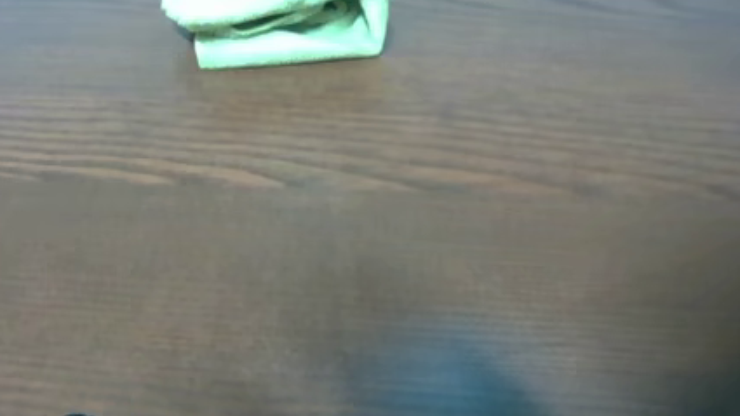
(1) Determine whether the spot at pixel [531, 133] is positioned farther from the camera than the spot at pixel [559, 312]. True or false?
Solution: True
(2) For this image, determine the depth of the spot at pixel [242, 47]. Round it. Spell it out.
Solution: Thirty-eight centimetres
(3) Compute the depth of the spot at pixel [293, 155] in camera coordinates. Round it. Spell it out.
Solution: Thirty-three centimetres
